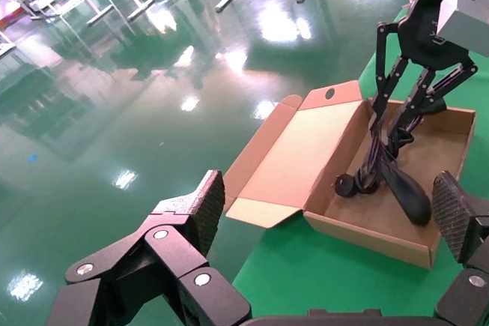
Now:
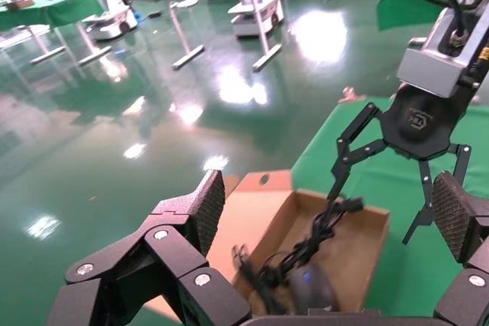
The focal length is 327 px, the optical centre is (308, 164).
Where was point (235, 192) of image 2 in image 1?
[300, 110]
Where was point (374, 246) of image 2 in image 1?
[459, 149]
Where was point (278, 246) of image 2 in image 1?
[352, 156]
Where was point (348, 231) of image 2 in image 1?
[427, 137]
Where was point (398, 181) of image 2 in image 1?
[480, 81]
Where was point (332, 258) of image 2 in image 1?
[411, 163]
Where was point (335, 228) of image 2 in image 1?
[412, 133]
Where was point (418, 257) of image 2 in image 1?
out of view
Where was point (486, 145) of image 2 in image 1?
out of view
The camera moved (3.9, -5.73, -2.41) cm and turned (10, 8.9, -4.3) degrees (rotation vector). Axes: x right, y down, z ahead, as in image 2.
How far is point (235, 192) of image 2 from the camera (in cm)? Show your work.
Match in image 1: (300, 110)
Lens distortion: small
With the camera's turn undone = (300, 110) rotated by (-10, -8.9, 4.3) degrees = (251, 165)
Disparity in y = 165 - 192 = -27 px
Pixels from centre = 165 - 164 = 1 px
Depth = (focal length · move down - pixels from centre · move ahead) / disparity = (327 · (-5.73) - 1 · (-2.41)) / (-27) = (-1873.71 - (-2.41)) / (-27) = -1871.3 / (-27) = 69.3 cm
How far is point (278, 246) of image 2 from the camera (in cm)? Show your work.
Match in image 1: (352, 156)
Lens distortion: small
With the camera's turn undone = (352, 156) rotated by (-10, -8.9, 4.3) degrees = (299, 215)
Disparity in y = 215 - 246 = -31 px
Pixels from centre = 215 - 164 = 51 px
Depth = (focal length · move down - pixels from centre · move ahead) / disparity = (327 · (-5.73) - 51 · (-2.41)) / (-31) = (-1873.71 - (-122.91)) / (-31) = -1750.8 / (-31) = 56.5 cm
